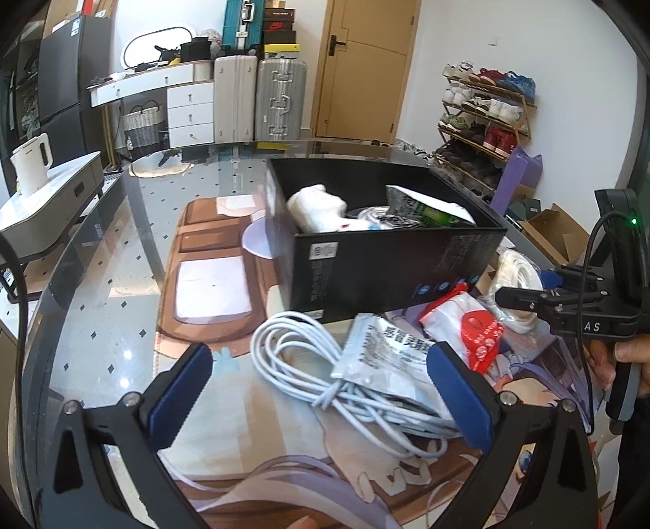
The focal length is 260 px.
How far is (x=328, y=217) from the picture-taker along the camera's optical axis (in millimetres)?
178

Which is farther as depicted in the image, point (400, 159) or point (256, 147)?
point (400, 159)

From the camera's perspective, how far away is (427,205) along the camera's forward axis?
0.550 feet

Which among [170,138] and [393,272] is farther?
[170,138]

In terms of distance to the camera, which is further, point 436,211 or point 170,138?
point 170,138

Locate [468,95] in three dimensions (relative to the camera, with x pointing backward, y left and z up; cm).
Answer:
(-123.4, -96.2, 113.1)

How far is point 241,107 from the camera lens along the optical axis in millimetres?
1479

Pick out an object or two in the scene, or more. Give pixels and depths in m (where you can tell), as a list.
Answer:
- shoe rack (484, 113): 1.141 m
- silver sachet (388, 355): 0.134 m
- loose white cable (322, 366)
- white kettle (32, 167)
- black box (388, 263): 0.148 m

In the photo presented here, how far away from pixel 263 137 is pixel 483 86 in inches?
62.37

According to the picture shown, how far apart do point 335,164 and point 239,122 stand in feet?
5.695

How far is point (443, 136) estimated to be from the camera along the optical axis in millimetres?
1702

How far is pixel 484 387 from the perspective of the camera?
67 millimetres

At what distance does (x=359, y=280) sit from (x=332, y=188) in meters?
0.115

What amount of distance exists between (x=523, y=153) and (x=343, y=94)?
1.691 meters

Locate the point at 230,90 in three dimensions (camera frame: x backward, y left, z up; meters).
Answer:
(-1.367, 0.635, 1.188)

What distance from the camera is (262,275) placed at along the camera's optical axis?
0.652 feet

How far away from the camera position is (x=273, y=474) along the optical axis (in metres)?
0.094

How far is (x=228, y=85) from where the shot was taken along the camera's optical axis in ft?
4.384
